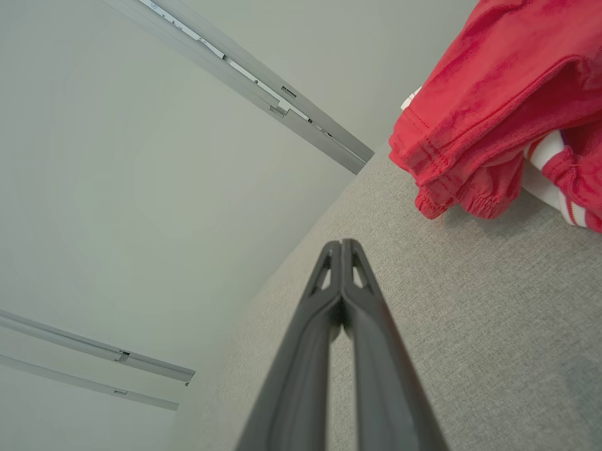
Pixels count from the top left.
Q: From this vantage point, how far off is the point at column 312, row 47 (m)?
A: about 0.635 m
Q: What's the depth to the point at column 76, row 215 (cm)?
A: about 83.3 cm
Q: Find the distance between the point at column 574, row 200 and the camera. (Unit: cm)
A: about 13.6 cm
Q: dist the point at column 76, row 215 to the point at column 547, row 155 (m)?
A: about 0.975 m
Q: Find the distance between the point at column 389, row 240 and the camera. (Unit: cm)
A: about 29.0 cm
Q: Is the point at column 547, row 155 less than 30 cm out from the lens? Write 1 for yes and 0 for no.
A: 1
